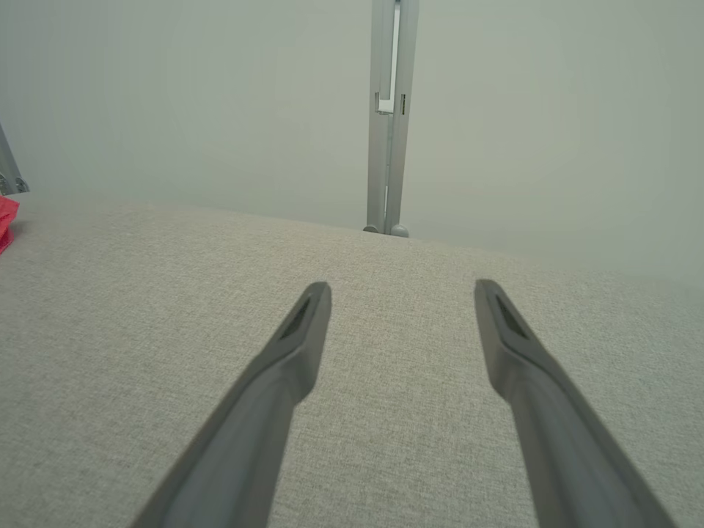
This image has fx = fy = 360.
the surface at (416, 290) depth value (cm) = 33.9
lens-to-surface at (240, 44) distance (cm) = 69.0
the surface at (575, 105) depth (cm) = 57.3
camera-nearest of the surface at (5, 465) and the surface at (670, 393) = surface at (5, 465)
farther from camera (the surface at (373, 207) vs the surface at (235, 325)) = surface at (373, 207)
